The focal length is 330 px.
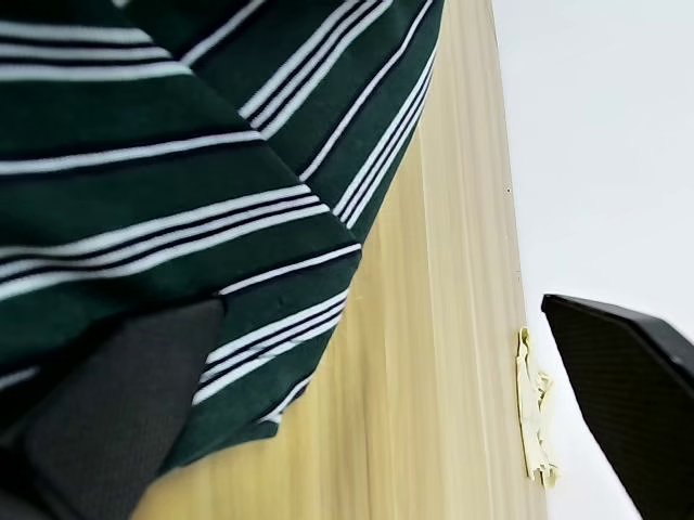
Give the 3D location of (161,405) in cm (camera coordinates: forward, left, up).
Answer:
(7.2, 4.2, -2.8)

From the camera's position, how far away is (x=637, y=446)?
0.063 m

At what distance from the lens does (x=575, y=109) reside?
2.019ft

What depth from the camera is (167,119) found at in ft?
0.310

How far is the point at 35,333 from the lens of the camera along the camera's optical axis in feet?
0.209

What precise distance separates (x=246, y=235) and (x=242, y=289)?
0.063 ft

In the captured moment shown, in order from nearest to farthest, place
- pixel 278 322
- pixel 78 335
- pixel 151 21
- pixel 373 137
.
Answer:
pixel 78 335
pixel 151 21
pixel 278 322
pixel 373 137

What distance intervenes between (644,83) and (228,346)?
0.776m

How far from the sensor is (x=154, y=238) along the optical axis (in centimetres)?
9.2

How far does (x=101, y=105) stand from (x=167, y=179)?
22 mm

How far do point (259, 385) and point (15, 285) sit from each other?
0.075 meters

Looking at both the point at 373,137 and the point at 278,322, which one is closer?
the point at 278,322

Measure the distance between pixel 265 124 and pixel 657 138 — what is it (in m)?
0.699

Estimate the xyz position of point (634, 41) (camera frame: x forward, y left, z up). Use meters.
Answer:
(0.557, -0.487, 0.415)

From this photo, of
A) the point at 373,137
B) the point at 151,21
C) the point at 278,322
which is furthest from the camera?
the point at 373,137

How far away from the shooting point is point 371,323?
18.7 centimetres

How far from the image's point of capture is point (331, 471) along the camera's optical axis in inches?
5.77

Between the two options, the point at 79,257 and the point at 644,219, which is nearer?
the point at 79,257

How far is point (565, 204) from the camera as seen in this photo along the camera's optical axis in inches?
24.43

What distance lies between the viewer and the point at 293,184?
0.131 m

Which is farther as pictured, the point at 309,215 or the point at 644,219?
the point at 644,219

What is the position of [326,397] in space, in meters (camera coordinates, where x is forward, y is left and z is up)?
(0.152, 0.013, -0.054)

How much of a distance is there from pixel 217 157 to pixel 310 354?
8.5cm
